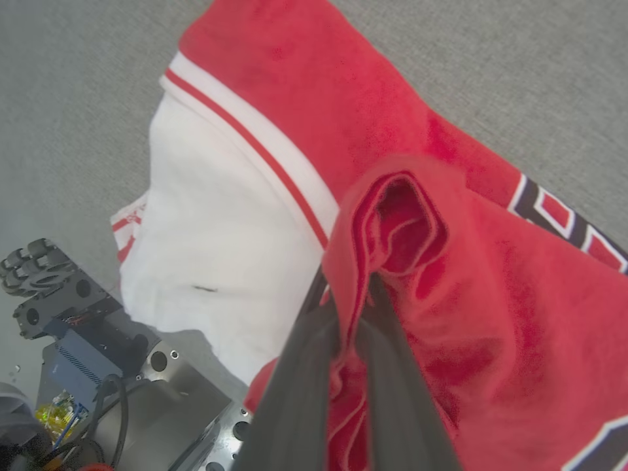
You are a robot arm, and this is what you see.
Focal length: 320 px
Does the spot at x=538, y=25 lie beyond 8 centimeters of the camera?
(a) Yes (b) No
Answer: (a) Yes
